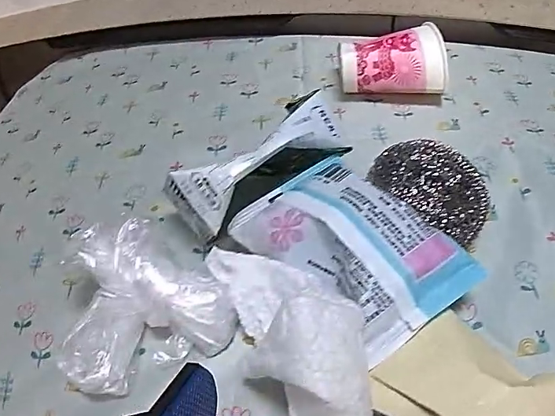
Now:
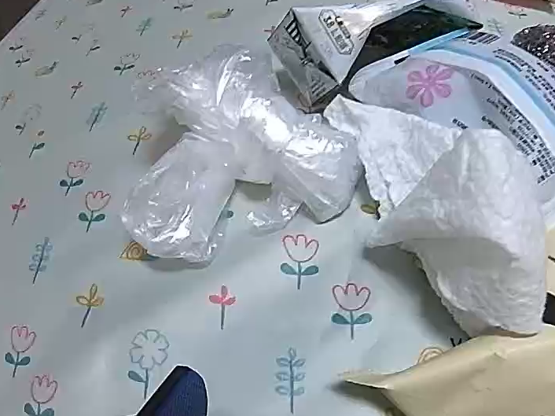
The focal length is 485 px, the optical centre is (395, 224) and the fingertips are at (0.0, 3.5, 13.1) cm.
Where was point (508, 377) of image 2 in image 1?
out of view
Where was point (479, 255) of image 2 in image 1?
[306, 396]
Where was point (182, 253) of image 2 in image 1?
[106, 389]
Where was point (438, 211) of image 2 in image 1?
[273, 362]
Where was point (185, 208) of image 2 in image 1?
[102, 354]
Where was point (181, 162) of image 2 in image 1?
[97, 315]
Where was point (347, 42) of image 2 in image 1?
[216, 199]
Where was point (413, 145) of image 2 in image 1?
[276, 287]
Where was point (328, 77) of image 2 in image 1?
[207, 227]
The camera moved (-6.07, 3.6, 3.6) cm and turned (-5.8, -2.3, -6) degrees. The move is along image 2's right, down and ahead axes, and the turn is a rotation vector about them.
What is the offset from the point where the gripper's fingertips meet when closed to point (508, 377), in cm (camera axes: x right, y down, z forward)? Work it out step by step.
In image 1: out of view, so can't triangulate
Estimated depth ≈ 15.3 cm
Right of the camera ≈ 3.8 cm
Down from the camera ≈ 5.1 cm
From the fingertips = (right, down, depth) − fingertips = (3.8, 5.1, 15.3) − (0.0, 3.5, 13.1) = (3.8, 1.6, 2.2) cm
Between the fingers? no
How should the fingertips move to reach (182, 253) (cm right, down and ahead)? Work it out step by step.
In image 1: (106, 389)
Lens distortion: too large to triangulate
Estimated depth ≈ 18.1 cm
Right of the camera ≈ -8.5 cm
Down from the camera ≈ 1.2 cm
From the fingertips = (right, down, depth) − fingertips = (-8.5, 1.2, 18.1) − (0.0, 3.5, 13.1) = (-8.5, -2.3, 5.0) cm
Between the fingers? no
